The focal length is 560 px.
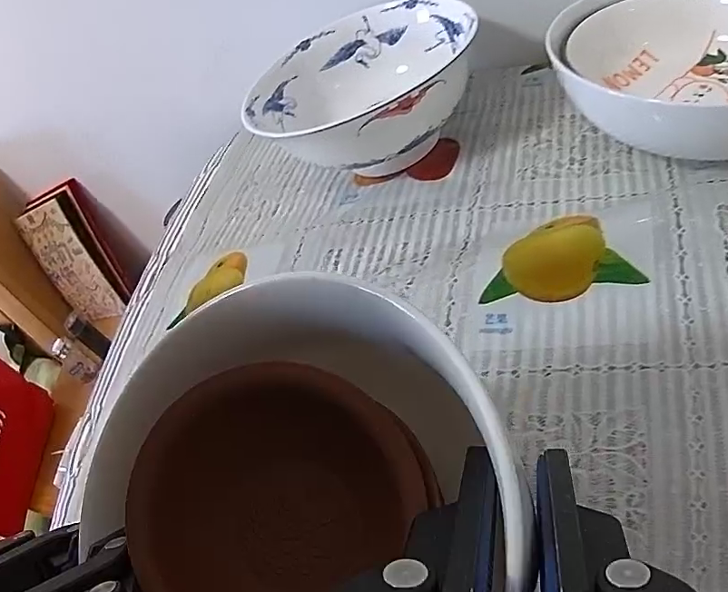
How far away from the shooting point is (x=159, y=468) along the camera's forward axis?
0.13 meters

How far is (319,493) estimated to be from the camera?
0.426 feet

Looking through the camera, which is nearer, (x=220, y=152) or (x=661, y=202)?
(x=661, y=202)

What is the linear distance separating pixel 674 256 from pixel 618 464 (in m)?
0.12

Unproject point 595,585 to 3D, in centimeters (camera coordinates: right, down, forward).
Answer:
(3.2, 4.3, 7.0)

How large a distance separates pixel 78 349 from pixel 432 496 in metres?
0.72

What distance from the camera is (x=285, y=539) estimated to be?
12.6cm

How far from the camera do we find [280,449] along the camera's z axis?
0.13 metres

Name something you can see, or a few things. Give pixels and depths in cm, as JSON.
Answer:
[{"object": "blue-and-white patterned bowl", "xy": [359, 86], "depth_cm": 45.5}]

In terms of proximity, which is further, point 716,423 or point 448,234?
point 448,234

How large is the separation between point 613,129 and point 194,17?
0.42 metres

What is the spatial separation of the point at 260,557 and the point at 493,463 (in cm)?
6.6

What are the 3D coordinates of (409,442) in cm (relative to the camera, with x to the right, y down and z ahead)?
(0.9, 3.2, 11.8)

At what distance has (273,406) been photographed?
5.18 inches

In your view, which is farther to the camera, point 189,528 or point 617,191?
point 617,191

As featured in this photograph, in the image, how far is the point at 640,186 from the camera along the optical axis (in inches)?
11.84

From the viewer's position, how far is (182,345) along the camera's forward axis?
149 millimetres

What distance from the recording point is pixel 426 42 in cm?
42.1
